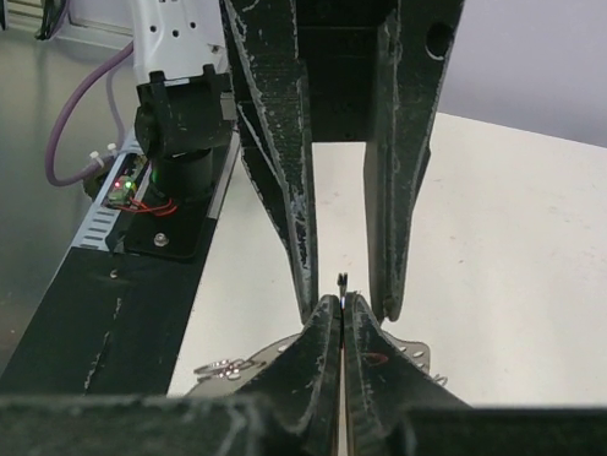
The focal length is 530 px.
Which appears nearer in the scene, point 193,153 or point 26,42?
point 193,153

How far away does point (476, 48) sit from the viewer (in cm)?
74.7

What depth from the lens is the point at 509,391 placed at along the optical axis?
0.476m

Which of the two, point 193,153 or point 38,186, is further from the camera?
point 38,186

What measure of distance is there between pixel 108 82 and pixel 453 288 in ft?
1.592

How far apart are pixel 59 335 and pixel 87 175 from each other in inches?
7.86

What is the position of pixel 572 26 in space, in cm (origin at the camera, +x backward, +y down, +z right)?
(-70.2, -27.7, 37.0)

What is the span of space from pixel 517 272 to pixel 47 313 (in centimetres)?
47.7

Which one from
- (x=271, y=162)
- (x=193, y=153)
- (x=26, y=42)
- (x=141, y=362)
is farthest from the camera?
(x=26, y=42)

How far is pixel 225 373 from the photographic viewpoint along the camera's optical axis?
17.80 inches

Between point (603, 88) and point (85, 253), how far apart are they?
0.736 m

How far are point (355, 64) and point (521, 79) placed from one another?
2.265ft

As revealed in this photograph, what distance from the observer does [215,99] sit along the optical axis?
19.29 inches

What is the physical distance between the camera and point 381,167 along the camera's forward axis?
0.147m

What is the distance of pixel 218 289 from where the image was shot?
0.512 m

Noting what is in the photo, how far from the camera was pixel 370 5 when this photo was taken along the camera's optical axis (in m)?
0.160

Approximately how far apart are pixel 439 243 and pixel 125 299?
33.8 cm

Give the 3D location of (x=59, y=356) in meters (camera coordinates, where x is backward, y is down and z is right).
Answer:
(-0.445, 0.105, -0.198)

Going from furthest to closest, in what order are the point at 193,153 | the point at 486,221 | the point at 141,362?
the point at 486,221 → the point at 193,153 → the point at 141,362

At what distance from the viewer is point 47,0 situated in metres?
0.753

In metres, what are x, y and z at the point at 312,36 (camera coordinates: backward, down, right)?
(-0.168, -0.060, 0.003)

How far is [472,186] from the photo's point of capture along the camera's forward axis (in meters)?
0.676

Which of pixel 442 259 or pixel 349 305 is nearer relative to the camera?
pixel 349 305
